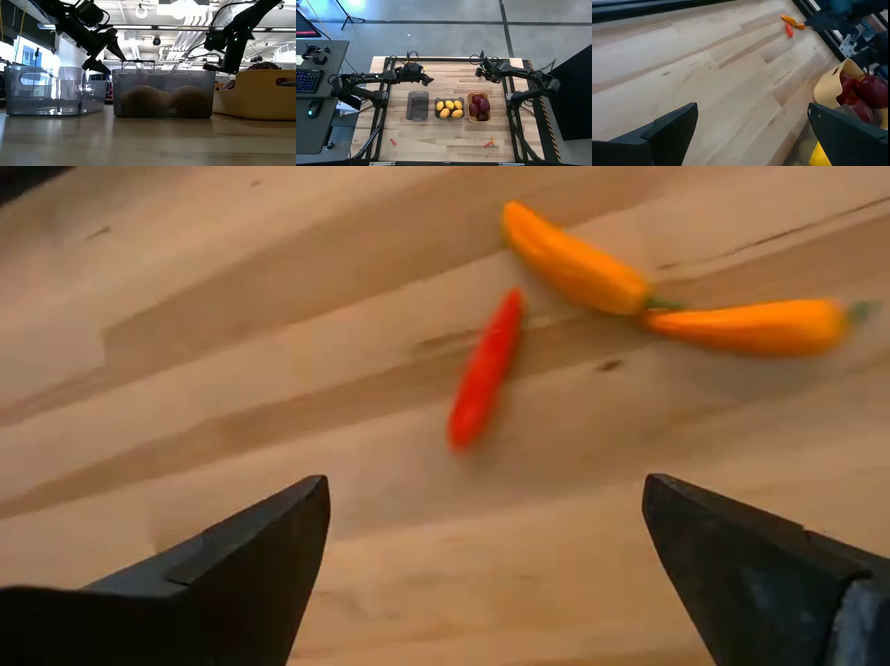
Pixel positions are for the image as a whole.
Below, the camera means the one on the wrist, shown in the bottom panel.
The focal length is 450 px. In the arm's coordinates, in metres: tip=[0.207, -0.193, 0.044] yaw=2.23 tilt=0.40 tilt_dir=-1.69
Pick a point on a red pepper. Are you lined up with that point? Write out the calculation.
Red pepper: at (484, 371)
Spot straight below the gripper: (528, 457)
Error right in the image ≈ -0.013 m
Error up in the image ≈ 0.030 m
Image right, in the arm's axes = (cos(yaw), sin(yaw)) = (cos(2.23), sin(2.23)) = (-0.612, 0.790)
Image up, in the arm's axes = (-sin(yaw), cos(yaw)) = (-0.790, -0.612)
Move = error right × image right + error up × image up = -0.013 × (-0.612, 0.790) + 0.030 × (-0.790, -0.612) = (-0.016, -0.029) m
New position = tip + move = (0.207, -0.193) + (-0.016, -0.029) = (0.191, -0.222) m
Length of the move = √((-0.016)² + (-0.029)²) = 0.033 m
Lined up (within 0.02 m)? 0.033 ≥ 0.02, so no
